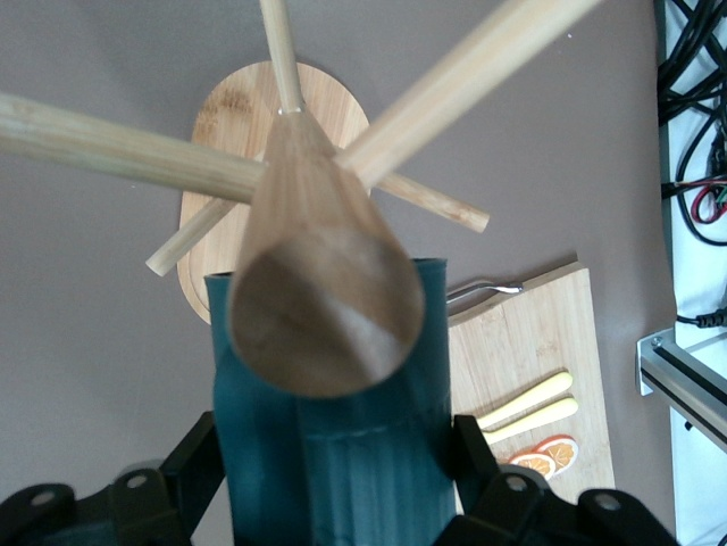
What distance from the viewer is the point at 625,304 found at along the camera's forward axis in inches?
17.05

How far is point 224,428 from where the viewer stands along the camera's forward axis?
10.9 centimetres

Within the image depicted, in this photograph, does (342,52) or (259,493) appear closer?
(259,493)

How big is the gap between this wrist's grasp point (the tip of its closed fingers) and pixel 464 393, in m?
0.285

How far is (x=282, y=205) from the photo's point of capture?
0.203 feet

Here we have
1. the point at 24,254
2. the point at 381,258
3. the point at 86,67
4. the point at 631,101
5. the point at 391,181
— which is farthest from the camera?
the point at 631,101

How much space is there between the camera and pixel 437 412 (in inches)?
4.91

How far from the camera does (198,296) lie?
347 millimetres

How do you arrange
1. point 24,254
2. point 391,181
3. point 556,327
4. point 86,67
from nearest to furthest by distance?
point 391,181, point 86,67, point 24,254, point 556,327

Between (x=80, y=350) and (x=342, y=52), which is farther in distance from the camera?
(x=80, y=350)

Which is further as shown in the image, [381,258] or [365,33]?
[365,33]

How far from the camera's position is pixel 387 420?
0.362ft

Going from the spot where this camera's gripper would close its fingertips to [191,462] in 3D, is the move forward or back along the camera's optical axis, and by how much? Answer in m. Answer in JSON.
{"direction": "back", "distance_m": 0.042}

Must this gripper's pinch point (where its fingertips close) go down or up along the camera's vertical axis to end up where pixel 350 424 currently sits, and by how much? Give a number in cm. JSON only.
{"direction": "up", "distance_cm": 2.7}

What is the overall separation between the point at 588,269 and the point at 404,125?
388 mm

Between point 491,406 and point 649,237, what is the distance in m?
0.219

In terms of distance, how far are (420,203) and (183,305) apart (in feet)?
0.803

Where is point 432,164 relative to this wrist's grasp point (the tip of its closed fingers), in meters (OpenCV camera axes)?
(0.061, -0.151, 0.180)

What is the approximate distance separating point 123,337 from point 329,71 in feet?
0.871

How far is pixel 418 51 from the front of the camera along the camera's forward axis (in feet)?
1.013

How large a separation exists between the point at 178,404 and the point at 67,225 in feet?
0.582

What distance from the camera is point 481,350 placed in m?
0.407

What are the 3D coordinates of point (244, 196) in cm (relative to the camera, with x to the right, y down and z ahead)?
(-2.6, -1.7, 9.3)

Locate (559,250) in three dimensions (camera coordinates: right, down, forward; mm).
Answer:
(174, -24, 396)

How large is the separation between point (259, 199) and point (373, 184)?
2.2cm

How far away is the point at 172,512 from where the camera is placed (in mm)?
92

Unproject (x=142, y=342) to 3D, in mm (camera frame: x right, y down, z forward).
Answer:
(-187, 54, 365)
